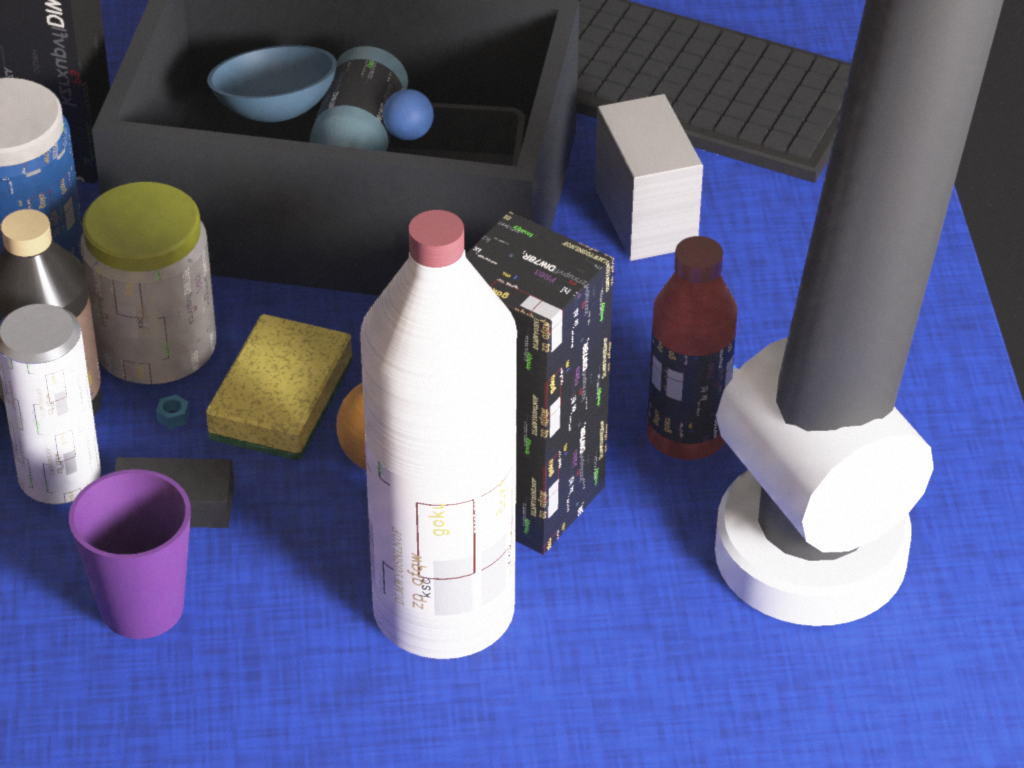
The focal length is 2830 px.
In camera coordinates, pixel <299, 466> has a depth of 1.84 meters.
In camera coordinates, the block at <647, 175> has a depth of 1.94 meters.
In camera coordinates, the keyboard at <714, 84> has a depth of 2.11 meters.
In camera coordinates, the bowl at <273, 81> has a depth of 2.02 meters.
In camera coordinates, the jar at <148, 282> has a depth of 1.83 meters.
In camera coordinates, pixel <205, 11> has a depth of 2.05 meters.
The segment joining the keyboard at <714, 84> and the bowl at <273, 81> has a length of 0.33 meters.
